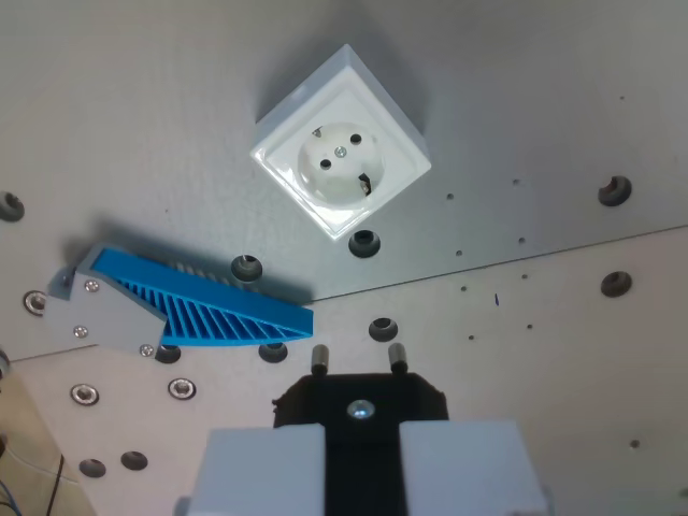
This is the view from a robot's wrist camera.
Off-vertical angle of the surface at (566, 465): 90 deg
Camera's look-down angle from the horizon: 63 deg
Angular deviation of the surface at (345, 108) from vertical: 88 deg
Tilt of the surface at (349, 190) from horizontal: 65 deg
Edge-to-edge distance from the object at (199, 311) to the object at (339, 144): 7 centimetres
